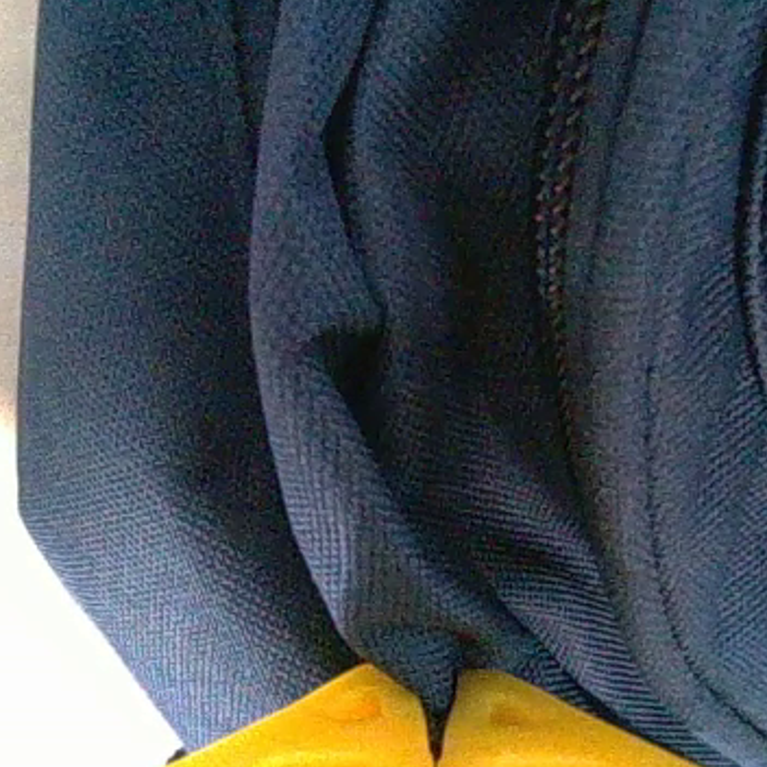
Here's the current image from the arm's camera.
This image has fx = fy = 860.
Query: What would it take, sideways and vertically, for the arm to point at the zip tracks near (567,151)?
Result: 14 mm right / 56 mm up.
